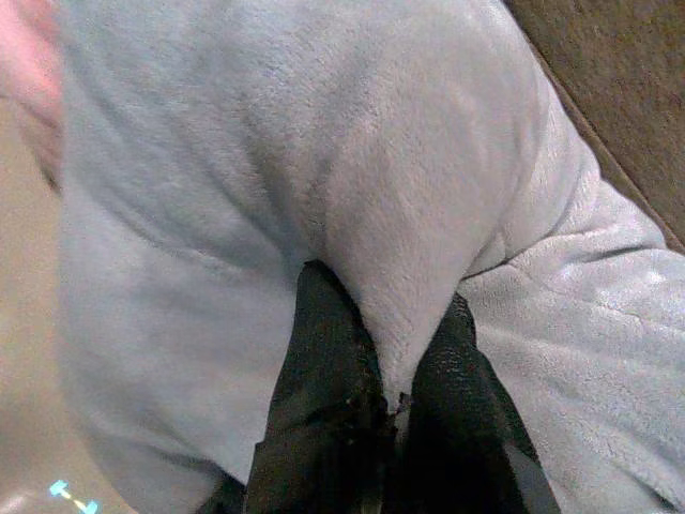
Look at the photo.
From this vantage point, how far off is pixel (x=280, y=283)?
[A] 3.0 cm
[B] 4.5 cm
[C] 10.0 cm
[D] 6.7 cm
C

What's the as-the-crow-flies distance from pixel (x=402, y=259) to pixel (x=231, y=381)?
[A] 2.8 cm
[B] 4.4 cm
[C] 6.8 cm
C

Tell me the distance between the camera and pixel (x=183, y=401).
[A] 21.6 cm
[B] 3.1 cm
[C] 5.9 cm
[D] 11.3 cm
D

pixel (x=402, y=259) or pixel (x=231, y=381) nearer to camera
[A] pixel (x=231, y=381)
[B] pixel (x=402, y=259)
B

How far into the scene is pixel (x=223, y=80), counting from the camera?
[A] 7.3 cm
[B] 27.6 cm
[C] 14.2 cm
A

Work out how far pixel (x=223, y=80) is from pixel (x=183, y=401).
[A] 8.1 cm
[B] 5.0 cm
[C] 3.0 cm
A

